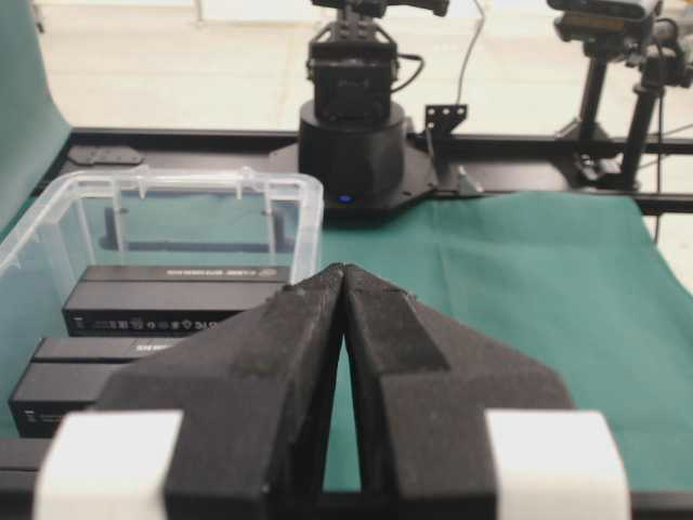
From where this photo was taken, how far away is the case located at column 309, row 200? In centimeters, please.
The camera is 46.4 centimeters from the case located at column 309, row 200.
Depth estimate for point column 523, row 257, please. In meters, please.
It's about 0.686 meters away.
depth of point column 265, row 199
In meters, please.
Roughly 0.507 meters from the viewpoint.
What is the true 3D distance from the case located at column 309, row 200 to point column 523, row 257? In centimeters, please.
Around 30.4 centimeters.
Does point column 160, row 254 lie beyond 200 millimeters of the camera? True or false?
true
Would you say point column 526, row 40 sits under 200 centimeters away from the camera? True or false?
false
